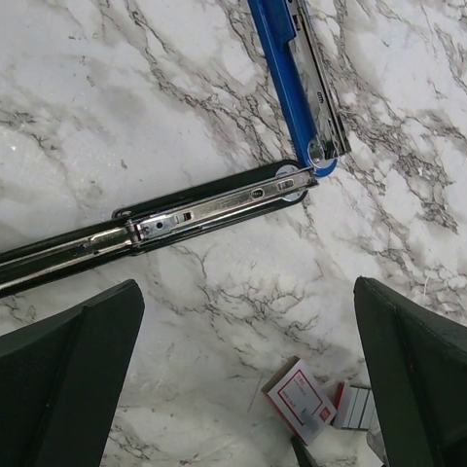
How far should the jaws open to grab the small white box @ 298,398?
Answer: 4.0 cm
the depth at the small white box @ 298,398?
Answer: 31.5 cm
